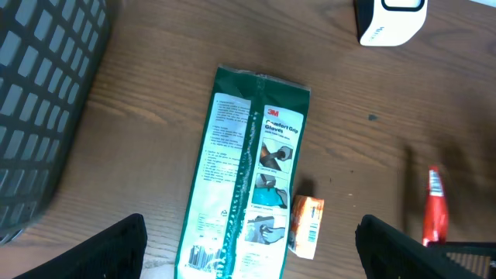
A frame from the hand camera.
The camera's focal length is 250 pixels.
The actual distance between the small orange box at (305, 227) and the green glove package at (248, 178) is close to 9.5 cm.
